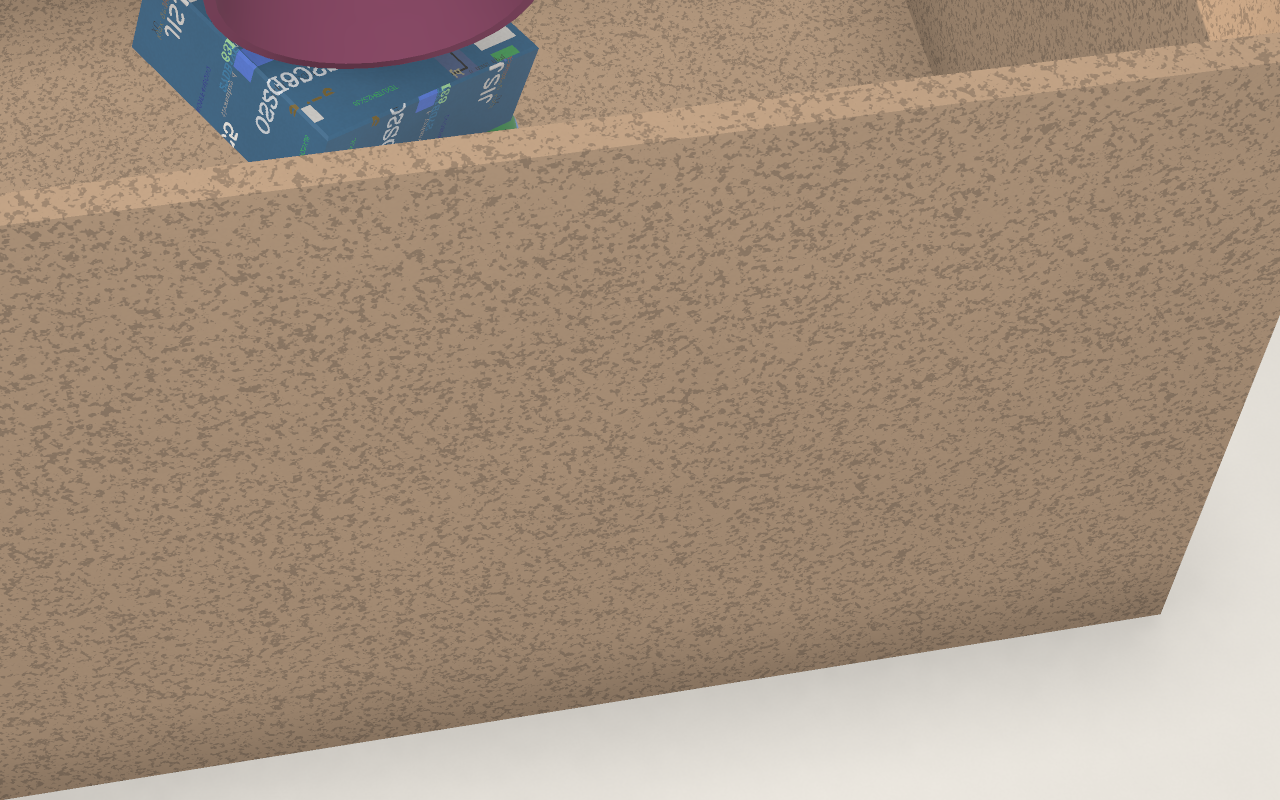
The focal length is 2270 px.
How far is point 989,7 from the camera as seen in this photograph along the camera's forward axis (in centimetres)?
68.3

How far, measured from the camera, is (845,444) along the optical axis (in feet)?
1.754

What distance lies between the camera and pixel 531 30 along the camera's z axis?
76.1 cm

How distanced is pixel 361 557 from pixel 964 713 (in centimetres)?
18.0

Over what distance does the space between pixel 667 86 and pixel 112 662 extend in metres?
0.293

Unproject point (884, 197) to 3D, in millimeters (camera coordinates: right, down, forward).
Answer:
(50, -41, 464)

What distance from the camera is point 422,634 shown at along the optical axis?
56.6cm

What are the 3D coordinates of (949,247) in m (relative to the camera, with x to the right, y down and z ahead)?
(0.066, -0.032, 0.482)

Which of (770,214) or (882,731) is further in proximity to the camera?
(882,731)

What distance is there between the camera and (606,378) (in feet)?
1.625

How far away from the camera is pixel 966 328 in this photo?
1.662ft

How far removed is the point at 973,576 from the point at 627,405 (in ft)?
0.448

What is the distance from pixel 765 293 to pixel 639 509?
80mm

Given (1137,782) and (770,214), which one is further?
(1137,782)

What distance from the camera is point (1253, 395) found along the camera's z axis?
26.78 inches

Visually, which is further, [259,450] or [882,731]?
[882,731]

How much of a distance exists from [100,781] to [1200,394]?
0.299m

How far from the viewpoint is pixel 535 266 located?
46.0 centimetres

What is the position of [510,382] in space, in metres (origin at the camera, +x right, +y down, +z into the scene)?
(-0.028, -0.004, 0.490)

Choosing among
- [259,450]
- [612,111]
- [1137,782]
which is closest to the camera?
[259,450]

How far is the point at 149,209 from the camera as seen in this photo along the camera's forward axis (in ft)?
1.395

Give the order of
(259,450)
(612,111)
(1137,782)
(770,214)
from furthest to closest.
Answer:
(612,111) > (1137,782) > (259,450) > (770,214)

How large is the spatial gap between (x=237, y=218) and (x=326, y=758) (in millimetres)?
214
